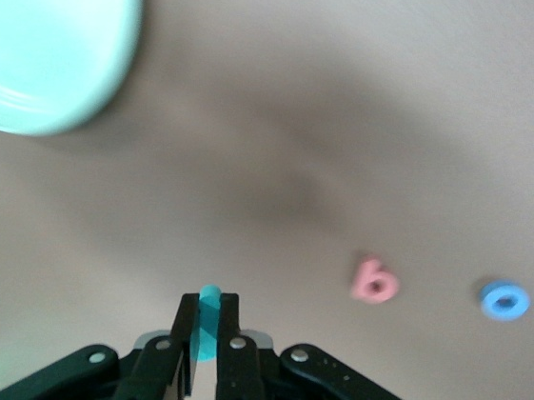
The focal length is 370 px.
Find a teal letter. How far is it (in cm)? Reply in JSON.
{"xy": [207, 296], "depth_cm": 15.6}
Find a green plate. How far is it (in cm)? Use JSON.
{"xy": [29, 37], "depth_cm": 24.4}
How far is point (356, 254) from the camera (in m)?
0.252
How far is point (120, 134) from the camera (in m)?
0.262
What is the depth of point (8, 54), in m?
0.252
